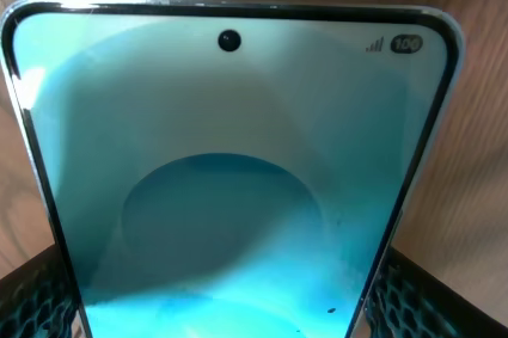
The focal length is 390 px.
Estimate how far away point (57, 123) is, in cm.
6.9
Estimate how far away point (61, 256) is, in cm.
8.7
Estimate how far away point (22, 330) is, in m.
0.074
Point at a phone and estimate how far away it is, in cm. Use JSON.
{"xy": [227, 120], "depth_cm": 6.8}
